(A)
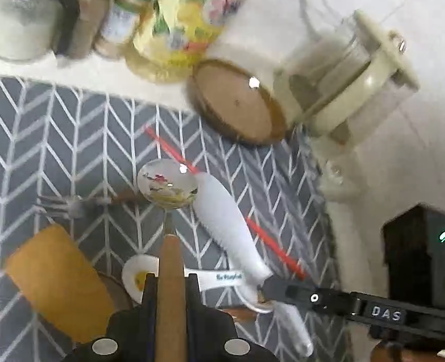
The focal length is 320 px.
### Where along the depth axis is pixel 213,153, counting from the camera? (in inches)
14.1 inches

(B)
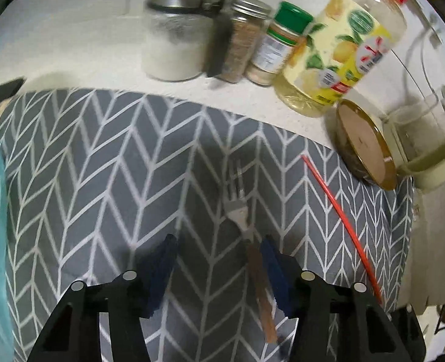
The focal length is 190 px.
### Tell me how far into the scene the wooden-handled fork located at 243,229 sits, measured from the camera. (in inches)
5.6 inches

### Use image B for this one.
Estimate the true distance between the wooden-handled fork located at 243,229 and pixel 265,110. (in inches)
5.4 inches

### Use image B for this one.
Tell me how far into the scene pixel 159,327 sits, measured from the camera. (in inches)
3.8 inches

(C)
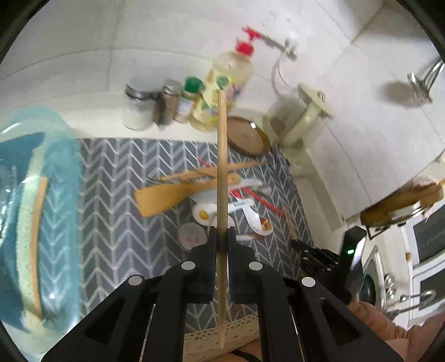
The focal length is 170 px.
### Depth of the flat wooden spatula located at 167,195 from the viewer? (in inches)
11.2 inches

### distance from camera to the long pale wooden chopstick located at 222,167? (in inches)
5.5 inches

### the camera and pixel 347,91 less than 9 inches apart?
No

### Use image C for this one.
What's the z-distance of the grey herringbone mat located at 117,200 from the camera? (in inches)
9.4 inches

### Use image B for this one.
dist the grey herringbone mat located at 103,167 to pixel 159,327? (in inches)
4.9 inches

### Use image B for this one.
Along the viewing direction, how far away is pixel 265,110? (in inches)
8.0 inches

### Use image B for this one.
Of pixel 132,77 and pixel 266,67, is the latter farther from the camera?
Yes

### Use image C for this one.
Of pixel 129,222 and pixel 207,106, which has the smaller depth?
Pixel 129,222

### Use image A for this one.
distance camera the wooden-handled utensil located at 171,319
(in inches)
3.6 inches

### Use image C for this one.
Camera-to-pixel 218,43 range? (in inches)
11.1 inches

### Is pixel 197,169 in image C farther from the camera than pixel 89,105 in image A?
Yes

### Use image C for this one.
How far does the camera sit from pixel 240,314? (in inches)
9.1 inches

